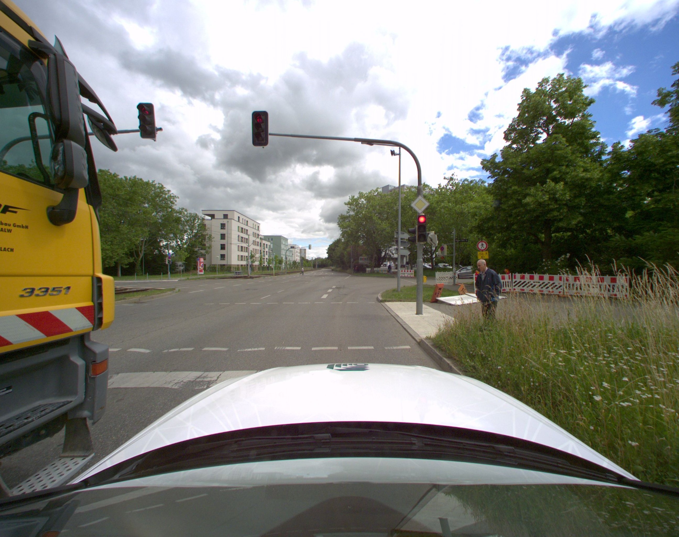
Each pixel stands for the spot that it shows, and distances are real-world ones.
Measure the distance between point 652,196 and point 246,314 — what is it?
62.6 feet

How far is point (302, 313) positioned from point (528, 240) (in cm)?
1588

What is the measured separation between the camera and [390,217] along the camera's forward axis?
44.5 m

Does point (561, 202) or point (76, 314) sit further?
point (561, 202)

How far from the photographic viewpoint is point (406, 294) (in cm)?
1253

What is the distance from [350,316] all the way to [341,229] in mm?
38815

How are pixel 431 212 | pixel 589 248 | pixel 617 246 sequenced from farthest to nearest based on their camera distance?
pixel 431 212 > pixel 589 248 > pixel 617 246

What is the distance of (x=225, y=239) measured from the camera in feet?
234

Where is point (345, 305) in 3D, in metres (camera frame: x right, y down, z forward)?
(0.03, 1.52, 10.31)

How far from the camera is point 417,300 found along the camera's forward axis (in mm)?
10928

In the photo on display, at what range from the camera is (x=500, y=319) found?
4130 millimetres

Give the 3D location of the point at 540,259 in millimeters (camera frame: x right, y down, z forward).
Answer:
(11983, -478, 15552)

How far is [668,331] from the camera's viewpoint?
116 inches

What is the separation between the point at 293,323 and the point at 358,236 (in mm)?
40321

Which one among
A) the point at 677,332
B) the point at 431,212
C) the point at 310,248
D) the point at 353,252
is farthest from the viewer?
the point at 353,252

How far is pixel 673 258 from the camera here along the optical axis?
35.3ft

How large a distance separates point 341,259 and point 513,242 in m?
57.1

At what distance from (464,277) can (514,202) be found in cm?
2250

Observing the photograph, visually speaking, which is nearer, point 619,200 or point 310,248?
point 619,200

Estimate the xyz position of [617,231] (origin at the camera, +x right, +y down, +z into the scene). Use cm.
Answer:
(1339, -171, 1245)

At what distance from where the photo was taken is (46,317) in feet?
4.63

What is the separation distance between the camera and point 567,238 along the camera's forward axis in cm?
1650

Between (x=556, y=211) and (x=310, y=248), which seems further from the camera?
(x=310, y=248)
